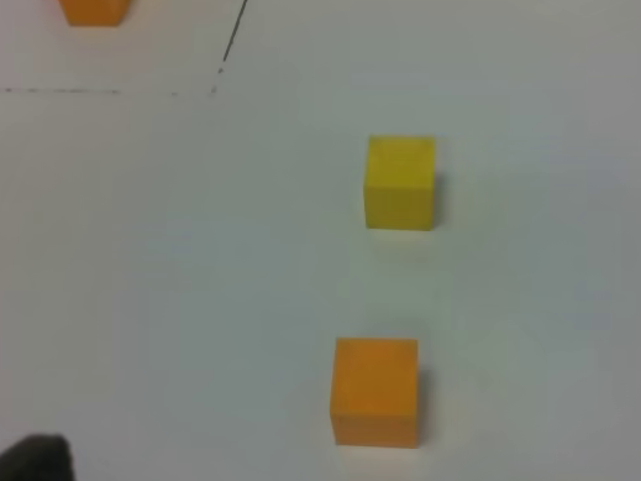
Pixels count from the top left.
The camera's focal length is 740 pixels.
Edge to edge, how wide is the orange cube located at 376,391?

4 centimeters.

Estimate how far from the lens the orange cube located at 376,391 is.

35 centimeters.

